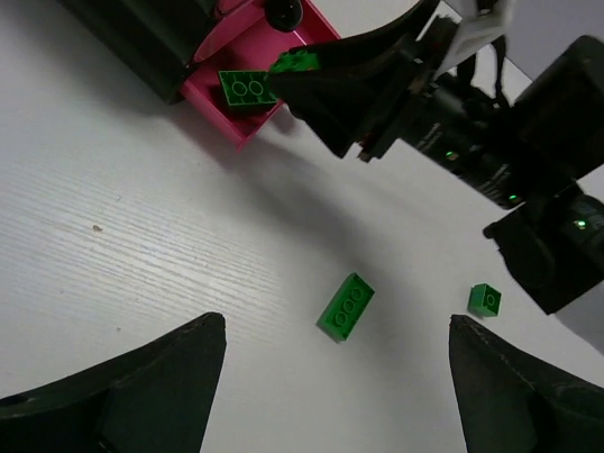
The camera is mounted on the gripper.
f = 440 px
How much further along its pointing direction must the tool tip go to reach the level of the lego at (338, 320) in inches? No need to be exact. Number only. 6
